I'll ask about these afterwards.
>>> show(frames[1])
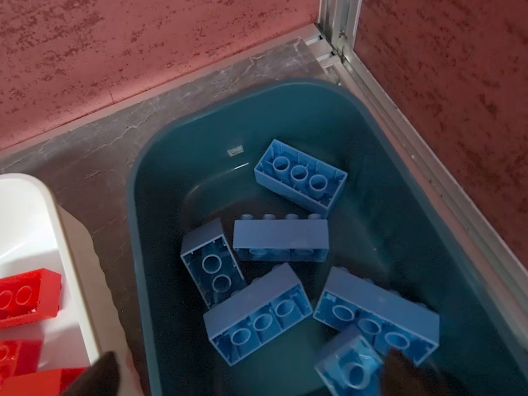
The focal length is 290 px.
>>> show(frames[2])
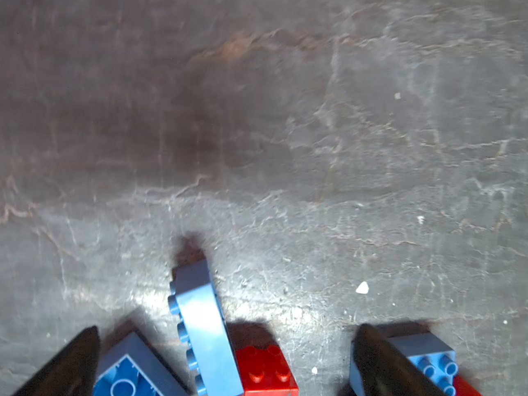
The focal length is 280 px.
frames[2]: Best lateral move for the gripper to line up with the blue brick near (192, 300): left.
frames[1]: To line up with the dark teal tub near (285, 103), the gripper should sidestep right.
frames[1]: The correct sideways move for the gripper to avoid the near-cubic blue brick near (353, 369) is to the left.
